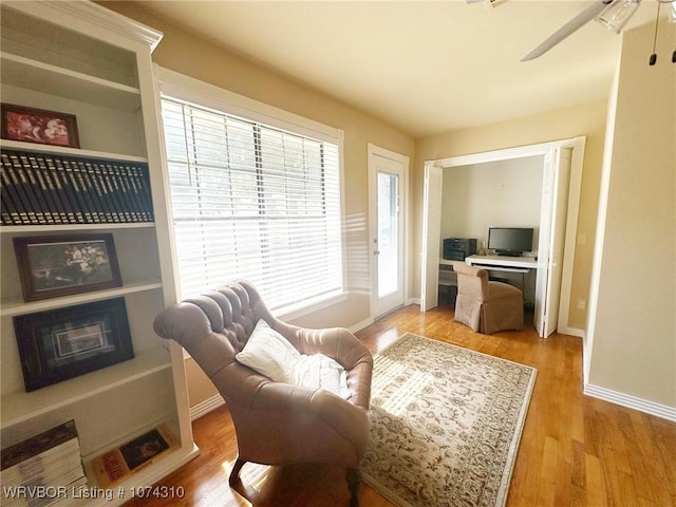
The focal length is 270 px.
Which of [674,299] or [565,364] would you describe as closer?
[674,299]

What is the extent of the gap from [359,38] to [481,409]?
8.45ft

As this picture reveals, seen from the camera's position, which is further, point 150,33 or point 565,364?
point 565,364

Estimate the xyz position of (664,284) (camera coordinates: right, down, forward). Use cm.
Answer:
(204, 19, 167)

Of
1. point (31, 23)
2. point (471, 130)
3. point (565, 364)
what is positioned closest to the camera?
point (31, 23)

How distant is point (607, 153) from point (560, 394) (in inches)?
72.1

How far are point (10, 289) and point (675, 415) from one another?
3.73 metres

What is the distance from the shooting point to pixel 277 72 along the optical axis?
82.0 inches

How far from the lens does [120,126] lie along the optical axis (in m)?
1.42

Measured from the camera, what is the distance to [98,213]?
1207 mm

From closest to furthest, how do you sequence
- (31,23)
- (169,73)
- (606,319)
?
(31,23) < (169,73) < (606,319)

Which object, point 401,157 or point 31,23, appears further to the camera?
point 401,157

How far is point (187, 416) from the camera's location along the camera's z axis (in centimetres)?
151

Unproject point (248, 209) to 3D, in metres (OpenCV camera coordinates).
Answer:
(-0.67, -0.33, 2.03)

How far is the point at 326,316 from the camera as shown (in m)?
2.73

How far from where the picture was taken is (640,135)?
1.66 m

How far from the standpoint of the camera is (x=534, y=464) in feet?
4.75

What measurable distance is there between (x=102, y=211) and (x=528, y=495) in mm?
2396

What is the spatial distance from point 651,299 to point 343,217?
2304 mm

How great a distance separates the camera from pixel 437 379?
7.20ft

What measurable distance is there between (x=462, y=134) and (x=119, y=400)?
4.17m

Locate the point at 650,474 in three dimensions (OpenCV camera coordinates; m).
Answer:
(1.60, 1.14, 1.38)

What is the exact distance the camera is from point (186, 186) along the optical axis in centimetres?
170
